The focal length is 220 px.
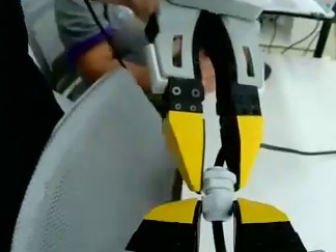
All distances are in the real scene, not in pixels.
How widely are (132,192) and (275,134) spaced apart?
10.72 inches

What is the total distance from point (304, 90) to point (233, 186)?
0.43 m

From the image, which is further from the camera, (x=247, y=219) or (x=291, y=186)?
(x=291, y=186)

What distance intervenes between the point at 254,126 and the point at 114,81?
8.29 inches

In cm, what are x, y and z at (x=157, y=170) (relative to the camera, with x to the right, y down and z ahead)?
(-1.9, 7.4, 36.1)

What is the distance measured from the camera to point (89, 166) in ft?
0.85

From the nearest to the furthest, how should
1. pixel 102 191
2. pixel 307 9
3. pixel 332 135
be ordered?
pixel 102 191 < pixel 332 135 < pixel 307 9

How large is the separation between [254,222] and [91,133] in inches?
8.92

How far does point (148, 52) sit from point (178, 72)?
0.03m

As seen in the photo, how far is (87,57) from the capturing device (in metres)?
0.49

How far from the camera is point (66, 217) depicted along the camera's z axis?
0.22 m

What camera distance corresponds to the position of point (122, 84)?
0.986 ft

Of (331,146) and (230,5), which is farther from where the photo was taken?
(331,146)

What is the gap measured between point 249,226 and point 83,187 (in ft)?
0.73

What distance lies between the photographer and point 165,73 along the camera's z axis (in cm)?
12.9

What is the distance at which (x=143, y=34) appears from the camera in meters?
0.57

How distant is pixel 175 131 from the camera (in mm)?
123

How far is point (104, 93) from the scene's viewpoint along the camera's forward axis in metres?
0.28

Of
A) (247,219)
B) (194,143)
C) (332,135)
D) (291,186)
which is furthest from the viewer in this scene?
(332,135)

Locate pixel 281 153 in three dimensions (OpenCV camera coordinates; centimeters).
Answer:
(19.7, 5.5, 34.9)

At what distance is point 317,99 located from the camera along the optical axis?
1.359ft

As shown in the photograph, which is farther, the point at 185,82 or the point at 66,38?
the point at 66,38

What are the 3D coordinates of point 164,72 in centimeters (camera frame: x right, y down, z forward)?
(-0.3, -3.2, 12.9)
